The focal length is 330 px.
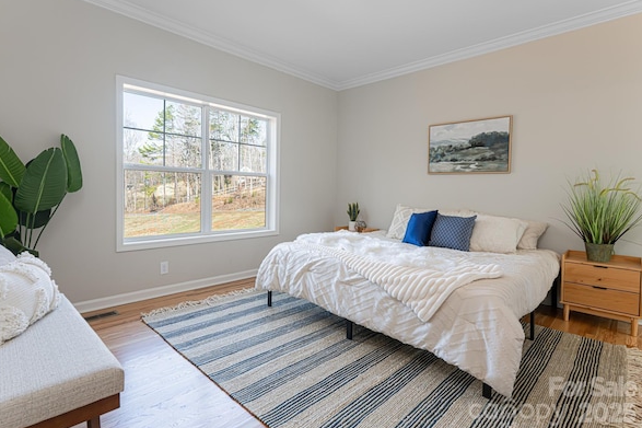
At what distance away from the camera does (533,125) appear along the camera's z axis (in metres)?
3.31

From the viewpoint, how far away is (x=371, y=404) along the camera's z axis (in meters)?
1.71

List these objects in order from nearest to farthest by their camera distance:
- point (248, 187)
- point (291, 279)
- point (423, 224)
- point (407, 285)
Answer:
point (407, 285) < point (291, 279) < point (423, 224) < point (248, 187)

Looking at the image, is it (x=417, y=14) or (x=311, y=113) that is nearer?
(x=417, y=14)

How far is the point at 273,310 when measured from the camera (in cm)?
293

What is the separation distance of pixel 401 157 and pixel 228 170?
87.8 inches

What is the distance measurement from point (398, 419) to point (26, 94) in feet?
11.1

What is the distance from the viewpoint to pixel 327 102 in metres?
4.84

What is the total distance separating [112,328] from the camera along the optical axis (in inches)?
98.2

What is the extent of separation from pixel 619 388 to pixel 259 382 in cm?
203

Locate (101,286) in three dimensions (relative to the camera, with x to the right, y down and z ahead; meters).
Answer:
(-1.98, 0.65, 2.88)

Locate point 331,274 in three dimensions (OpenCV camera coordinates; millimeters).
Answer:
(78, 447, 2436)

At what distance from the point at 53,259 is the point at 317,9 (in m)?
3.10

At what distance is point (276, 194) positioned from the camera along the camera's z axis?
4257mm

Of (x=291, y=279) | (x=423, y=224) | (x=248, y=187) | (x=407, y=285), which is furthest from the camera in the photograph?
(x=248, y=187)

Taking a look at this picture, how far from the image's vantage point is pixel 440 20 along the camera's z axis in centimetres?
304

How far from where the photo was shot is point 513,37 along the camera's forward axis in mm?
3329

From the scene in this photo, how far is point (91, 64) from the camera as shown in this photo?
2.70 m

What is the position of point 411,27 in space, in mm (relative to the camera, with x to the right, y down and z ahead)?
(887, -1826, 3183)

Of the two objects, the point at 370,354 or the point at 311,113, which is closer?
the point at 370,354

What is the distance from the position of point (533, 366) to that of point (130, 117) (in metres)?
3.81

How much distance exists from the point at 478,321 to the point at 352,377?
0.78 metres

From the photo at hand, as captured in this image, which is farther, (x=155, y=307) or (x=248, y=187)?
(x=248, y=187)
